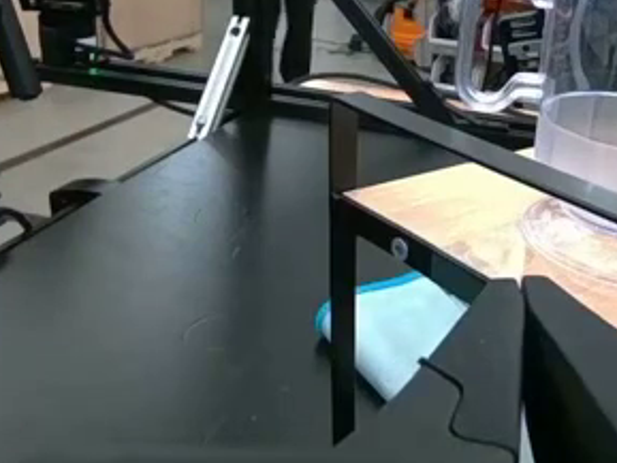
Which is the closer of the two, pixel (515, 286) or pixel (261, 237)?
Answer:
pixel (515, 286)
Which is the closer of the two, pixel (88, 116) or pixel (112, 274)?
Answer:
pixel (112, 274)
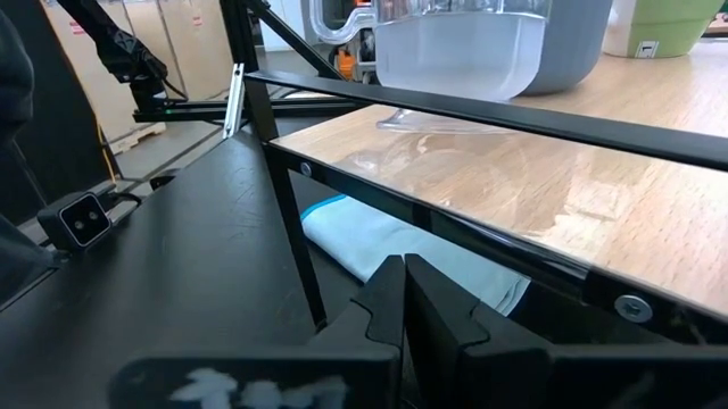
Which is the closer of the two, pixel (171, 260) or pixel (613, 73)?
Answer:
pixel (613, 73)
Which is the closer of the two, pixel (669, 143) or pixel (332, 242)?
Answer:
pixel (669, 143)
